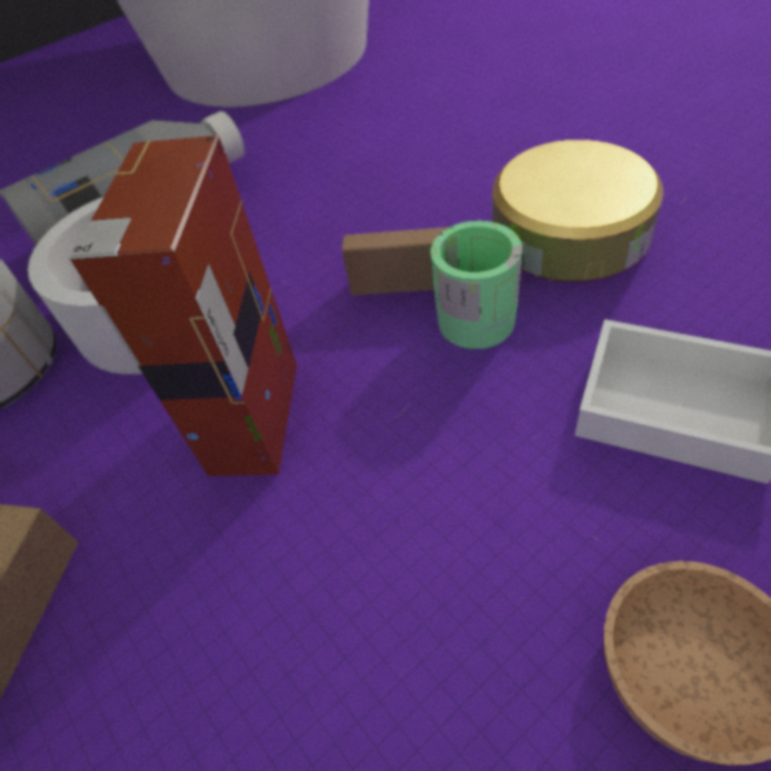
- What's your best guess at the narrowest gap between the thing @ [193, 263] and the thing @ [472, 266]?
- 72mm
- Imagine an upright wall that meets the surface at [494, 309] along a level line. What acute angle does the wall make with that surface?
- 2 degrees
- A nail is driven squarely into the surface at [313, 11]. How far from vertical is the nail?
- 79 degrees
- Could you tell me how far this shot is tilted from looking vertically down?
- 40 degrees
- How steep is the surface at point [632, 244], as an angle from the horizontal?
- 90 degrees
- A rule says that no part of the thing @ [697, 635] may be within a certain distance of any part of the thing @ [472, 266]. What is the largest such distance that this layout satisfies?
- 126mm
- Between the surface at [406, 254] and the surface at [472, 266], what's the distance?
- 34mm
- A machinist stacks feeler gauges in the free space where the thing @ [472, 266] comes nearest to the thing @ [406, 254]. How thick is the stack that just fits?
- 5mm
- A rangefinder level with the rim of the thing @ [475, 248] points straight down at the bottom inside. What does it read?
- 42mm
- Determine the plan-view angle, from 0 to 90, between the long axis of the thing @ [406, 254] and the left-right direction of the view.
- 2 degrees
